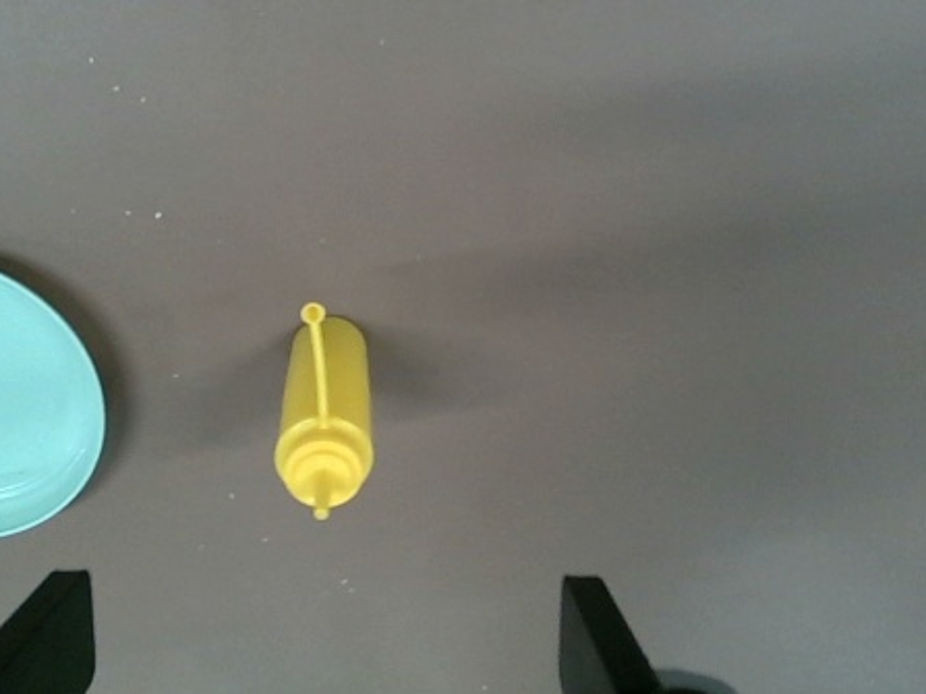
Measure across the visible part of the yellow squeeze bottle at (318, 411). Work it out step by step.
Physical size ≈ 4.5 cm
Opposite edges: (282, 411), (369, 411)
Size in pixels = 369 - 282 = 87 px
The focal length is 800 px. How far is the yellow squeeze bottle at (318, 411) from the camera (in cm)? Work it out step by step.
Depth = focal length * physical size / size in pixels = 800 * 4.5 / 87 = 41.4 cm
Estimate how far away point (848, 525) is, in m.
0.586
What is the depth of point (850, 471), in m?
0.571
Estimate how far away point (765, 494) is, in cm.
57.4
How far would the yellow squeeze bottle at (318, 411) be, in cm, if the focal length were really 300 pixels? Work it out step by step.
Depth = focal length * physical size / size in pixels = 300 * 4.5 / 87 = 15.5 cm
